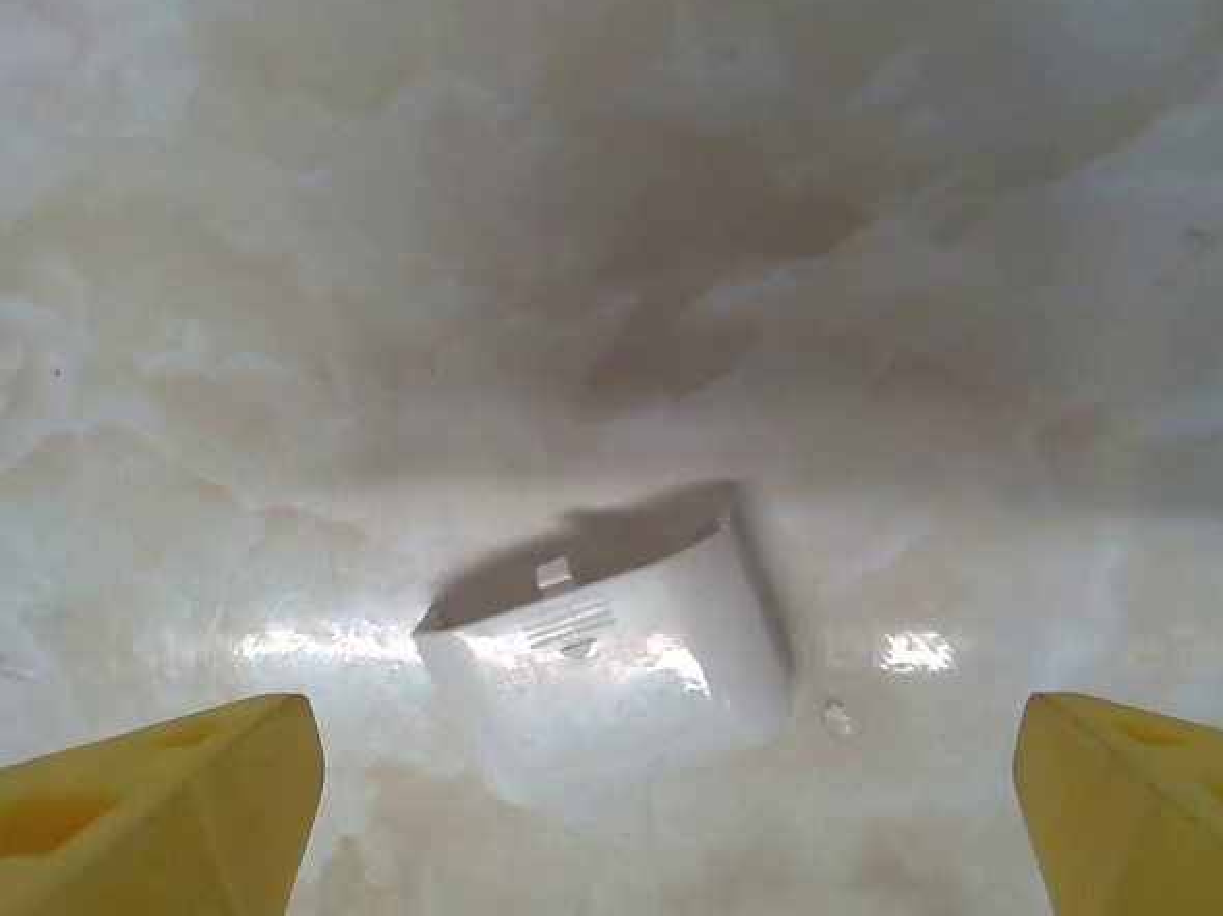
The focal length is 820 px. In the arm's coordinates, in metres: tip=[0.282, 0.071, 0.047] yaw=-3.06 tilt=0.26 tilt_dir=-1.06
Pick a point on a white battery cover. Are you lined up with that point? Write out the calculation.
White battery cover: pixel (612, 657)
Where the gripper would land: (688, 627)
Offset right in the image ≈ -0.012 m
Offset up in the image ≈ -0.006 m
Image right, in the arm's axes = (cos(yaw), sin(yaw)) = (cos(-3.06), sin(-3.06)) = (-0.997, -0.082)
Image up, in the arm's axes = (-sin(yaw), cos(yaw)) = (0.082, -0.997)
Move = offset right * image right + offset up * image up = -0.012 * (-0.997, -0.082) + (-0.006) * (0.082, -0.997) = (0.011, 0.007) m
Target = tip + move = (0.282, 0.071) + (0.011, 0.007) = (0.293, 0.078) m
Length of the move = sqrt(0.011^2 + 0.007^2) = 0.013 m
Lined up (within 0.02 m)? 0.013 < 0.02, so yes
